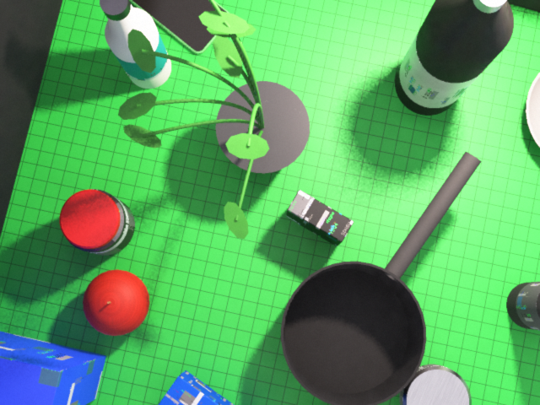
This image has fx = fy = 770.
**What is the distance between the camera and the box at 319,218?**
0.924 meters

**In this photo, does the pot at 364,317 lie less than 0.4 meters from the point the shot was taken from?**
nope

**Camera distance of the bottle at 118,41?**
0.872 meters

